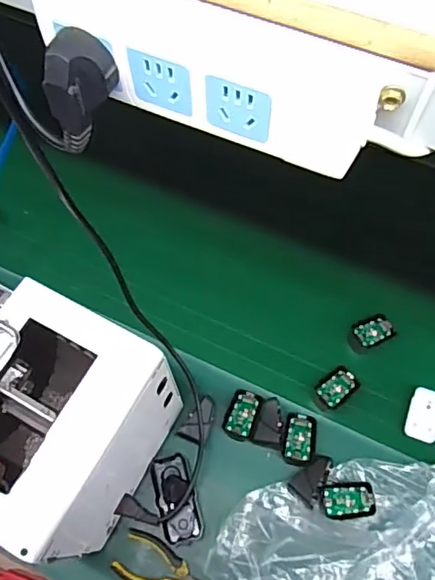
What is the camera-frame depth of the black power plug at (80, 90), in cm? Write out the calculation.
Opposite edges: (75, 27), (75, 154)
Actual size across the view ≈ 6.5 cm
Apparent size = 154 - 27 = 127 px
Focal length ≈ 530 px
Depth = focal length × actual size / apparent size = 530 × 6.5 / 127 = 27.1 cm
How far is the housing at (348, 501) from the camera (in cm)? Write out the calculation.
Opposite edges: (320, 501), (375, 501)
Actual size across the view ≈ 7.1 cm
Apparent size = 375 - 320 = 55 px
Depth = focal length × actual size / apparent size = 530 × 7.1 / 55 = 68.4 cm
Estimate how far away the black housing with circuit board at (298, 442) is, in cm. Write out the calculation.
Opposite edges: (301, 413), (296, 465)
Actual size across the view ≈ 7.1 cm
Apparent size = √((301 - 296)² + (465 - 413)²) = 52 px
Depth = focal length × actual size / apparent size = 530 × 7.1 / 52 = 72.4 cm
